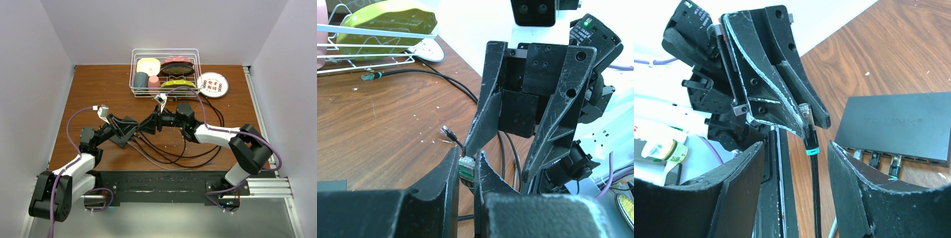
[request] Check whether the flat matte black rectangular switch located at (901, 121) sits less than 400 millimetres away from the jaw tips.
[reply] Yes
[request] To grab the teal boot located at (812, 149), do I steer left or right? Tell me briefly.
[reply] Confirmed: right.
